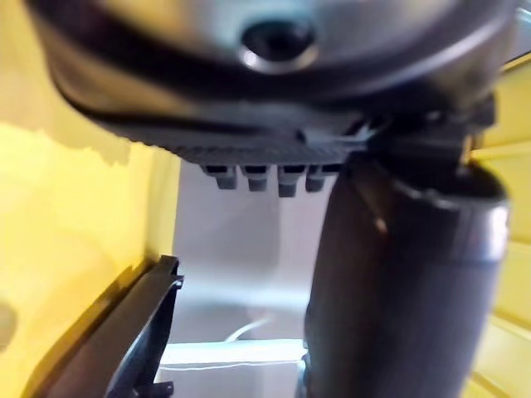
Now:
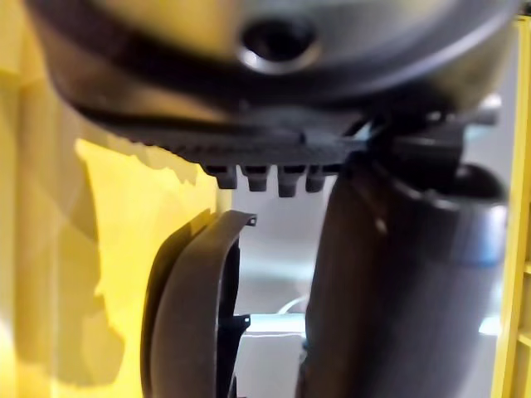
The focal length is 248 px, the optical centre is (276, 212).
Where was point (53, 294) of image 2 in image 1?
out of view
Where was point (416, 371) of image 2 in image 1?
on the gripper
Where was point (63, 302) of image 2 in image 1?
out of view
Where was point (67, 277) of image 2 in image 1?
out of view
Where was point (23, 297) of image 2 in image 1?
out of view
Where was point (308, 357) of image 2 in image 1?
on the gripper
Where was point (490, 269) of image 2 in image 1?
on the gripper
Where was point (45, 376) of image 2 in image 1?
out of view
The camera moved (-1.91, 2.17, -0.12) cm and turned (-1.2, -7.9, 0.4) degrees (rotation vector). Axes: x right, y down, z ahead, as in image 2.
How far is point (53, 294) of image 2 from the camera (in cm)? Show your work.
Same point in image 1: out of view, so can't triangulate
Estimated depth ≈ 6.1 cm
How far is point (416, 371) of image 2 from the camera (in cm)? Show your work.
Same point in image 1: it moves with the camera, so can't triangulate
Estimated depth ≈ 4.8 cm
